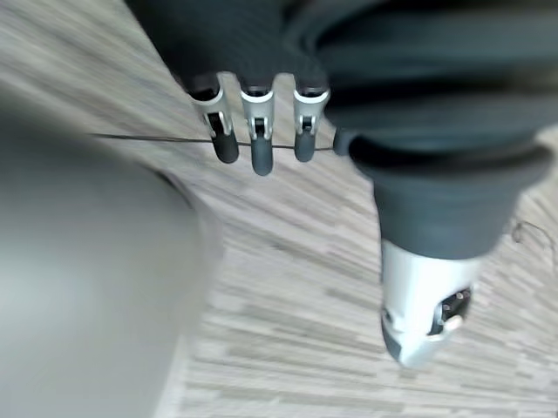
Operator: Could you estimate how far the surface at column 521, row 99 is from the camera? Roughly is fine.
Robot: Somewhere near 10 cm.
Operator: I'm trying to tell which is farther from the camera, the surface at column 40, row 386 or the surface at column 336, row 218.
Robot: It would be the surface at column 336, row 218.
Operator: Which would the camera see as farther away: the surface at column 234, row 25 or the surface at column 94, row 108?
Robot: The surface at column 94, row 108, it's more distant.
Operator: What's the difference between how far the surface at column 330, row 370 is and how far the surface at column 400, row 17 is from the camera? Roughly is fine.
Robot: By about 70 cm.
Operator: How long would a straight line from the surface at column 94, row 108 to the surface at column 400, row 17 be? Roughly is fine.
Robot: Approximately 58 cm.
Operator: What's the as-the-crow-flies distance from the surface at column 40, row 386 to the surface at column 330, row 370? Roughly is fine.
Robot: Close to 80 cm.
